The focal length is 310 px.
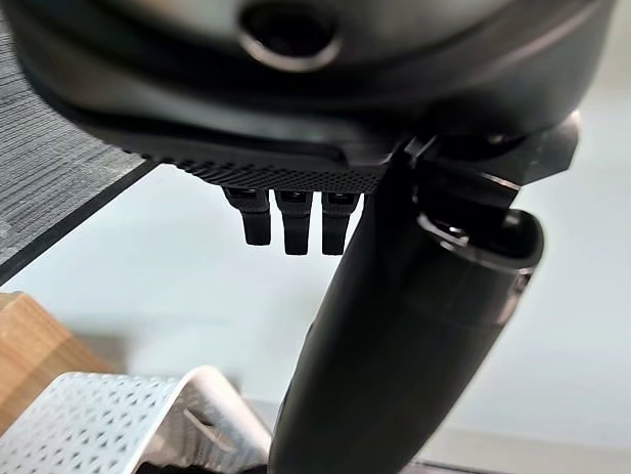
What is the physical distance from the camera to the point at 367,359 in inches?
2.64

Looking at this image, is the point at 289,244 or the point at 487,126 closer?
the point at 487,126

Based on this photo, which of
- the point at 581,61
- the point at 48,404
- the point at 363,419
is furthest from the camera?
the point at 48,404

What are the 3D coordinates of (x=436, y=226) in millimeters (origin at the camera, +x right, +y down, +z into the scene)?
(25, -2, 64)

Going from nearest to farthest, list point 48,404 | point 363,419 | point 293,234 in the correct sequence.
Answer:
point 363,419
point 293,234
point 48,404

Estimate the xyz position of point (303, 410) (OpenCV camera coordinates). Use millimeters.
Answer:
(-3, 48, 84)

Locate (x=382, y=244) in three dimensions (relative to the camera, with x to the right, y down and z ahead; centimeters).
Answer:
(1.4, 0.2, 6.3)

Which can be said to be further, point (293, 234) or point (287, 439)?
point (293, 234)

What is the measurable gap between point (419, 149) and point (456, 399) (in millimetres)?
57

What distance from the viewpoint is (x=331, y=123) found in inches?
2.17

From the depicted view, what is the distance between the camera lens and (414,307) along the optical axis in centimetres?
6.0

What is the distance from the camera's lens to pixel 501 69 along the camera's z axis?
0.05 m

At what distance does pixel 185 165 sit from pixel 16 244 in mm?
703

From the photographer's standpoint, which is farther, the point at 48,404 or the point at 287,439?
the point at 48,404

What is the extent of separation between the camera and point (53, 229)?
2.006ft

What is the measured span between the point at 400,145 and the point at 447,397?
0.06 meters

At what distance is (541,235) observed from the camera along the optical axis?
62 mm

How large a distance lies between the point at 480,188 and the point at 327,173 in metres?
0.03

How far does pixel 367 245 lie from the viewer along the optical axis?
66 mm

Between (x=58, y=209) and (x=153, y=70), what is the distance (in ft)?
2.42

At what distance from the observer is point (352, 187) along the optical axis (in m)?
0.09

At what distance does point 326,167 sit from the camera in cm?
6.6
